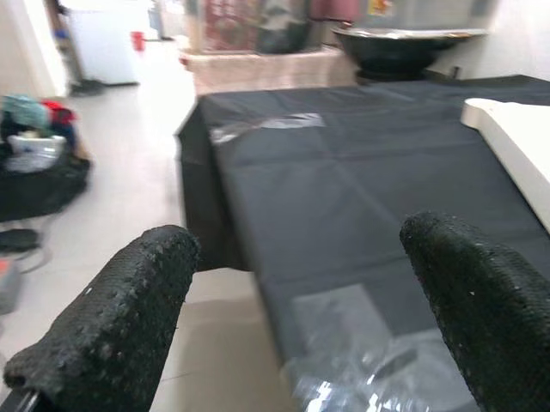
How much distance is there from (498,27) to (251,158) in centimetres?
89.6

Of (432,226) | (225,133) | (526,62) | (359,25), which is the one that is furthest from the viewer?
(359,25)

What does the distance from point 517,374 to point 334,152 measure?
0.425 metres

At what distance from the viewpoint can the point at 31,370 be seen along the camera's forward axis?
5.3 centimetres

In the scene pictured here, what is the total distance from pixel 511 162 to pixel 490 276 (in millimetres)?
447

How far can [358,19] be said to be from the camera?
1.069 meters

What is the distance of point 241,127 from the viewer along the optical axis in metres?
0.548

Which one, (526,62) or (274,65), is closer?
(526,62)

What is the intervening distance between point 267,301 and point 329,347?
0.190 feet

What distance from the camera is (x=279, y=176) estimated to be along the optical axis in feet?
1.362

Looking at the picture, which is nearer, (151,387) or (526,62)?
(151,387)

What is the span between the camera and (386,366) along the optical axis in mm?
216

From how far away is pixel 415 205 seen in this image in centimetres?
36.4

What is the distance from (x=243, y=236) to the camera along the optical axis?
335 millimetres

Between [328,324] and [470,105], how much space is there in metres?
0.491

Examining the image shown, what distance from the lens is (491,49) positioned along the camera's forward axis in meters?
0.967

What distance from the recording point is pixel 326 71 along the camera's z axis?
48.88 inches

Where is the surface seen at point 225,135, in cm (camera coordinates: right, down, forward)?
(-7.7, -10.4, 52.5)

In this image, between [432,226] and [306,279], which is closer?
[432,226]

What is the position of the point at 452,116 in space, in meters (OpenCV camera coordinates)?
(0.308, -0.154, 0.611)

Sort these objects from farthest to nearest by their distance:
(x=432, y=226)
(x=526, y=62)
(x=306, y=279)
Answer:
(x=526, y=62) → (x=306, y=279) → (x=432, y=226)

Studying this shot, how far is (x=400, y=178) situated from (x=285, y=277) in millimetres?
213

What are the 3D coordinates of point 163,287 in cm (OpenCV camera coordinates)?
(-2.6, 1.9, 7.9)
